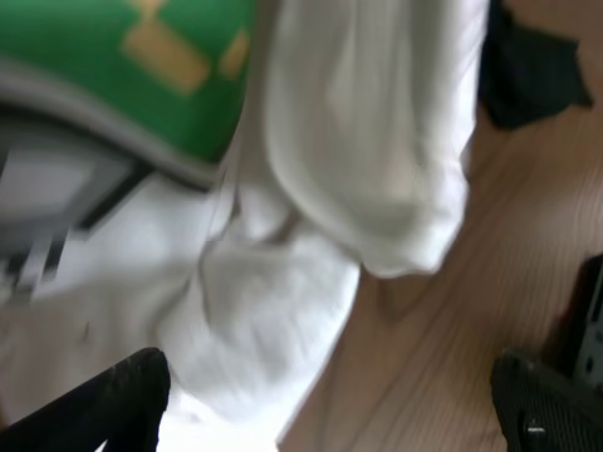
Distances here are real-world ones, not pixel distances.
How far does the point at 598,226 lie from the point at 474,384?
0.947 feet

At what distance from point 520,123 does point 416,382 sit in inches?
14.71

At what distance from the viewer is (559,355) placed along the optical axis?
1.334 feet

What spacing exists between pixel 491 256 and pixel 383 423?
0.217 meters

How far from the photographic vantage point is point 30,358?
0.312 meters

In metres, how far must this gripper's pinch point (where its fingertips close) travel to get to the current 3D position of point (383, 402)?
0.293

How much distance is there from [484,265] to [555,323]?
10.1cm

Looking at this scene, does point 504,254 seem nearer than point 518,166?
Yes

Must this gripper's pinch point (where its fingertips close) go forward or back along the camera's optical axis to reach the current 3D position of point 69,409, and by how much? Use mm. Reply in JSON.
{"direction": "back", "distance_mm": 28}

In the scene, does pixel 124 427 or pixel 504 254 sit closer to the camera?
pixel 124 427

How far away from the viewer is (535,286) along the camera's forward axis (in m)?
0.435

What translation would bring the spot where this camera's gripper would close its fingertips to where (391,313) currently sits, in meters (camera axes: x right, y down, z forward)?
(0.080, 0.050, 0.293)

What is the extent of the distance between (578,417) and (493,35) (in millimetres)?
590

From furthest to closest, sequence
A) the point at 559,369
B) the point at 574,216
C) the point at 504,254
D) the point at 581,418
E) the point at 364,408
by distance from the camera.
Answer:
1. the point at 574,216
2. the point at 504,254
3. the point at 559,369
4. the point at 364,408
5. the point at 581,418

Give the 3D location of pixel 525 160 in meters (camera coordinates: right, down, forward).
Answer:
(0.293, -0.086, 0.509)

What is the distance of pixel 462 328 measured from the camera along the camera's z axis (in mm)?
398

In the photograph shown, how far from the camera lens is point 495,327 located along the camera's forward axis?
1.329ft

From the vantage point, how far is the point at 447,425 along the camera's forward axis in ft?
1.171

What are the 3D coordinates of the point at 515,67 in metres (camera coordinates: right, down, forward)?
(0.286, -0.213, 0.522)

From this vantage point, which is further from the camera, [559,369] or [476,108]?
[476,108]

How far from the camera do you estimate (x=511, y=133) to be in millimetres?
523

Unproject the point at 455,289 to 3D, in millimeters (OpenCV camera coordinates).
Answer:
(160, 66, 412)

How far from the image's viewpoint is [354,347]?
0.368m

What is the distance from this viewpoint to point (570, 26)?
2.000 ft

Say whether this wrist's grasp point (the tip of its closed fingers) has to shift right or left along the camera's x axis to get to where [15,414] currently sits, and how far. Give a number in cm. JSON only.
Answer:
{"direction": "left", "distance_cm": 20.6}

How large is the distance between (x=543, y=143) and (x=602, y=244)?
0.496 ft

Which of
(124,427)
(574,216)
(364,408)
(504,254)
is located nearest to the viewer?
(124,427)
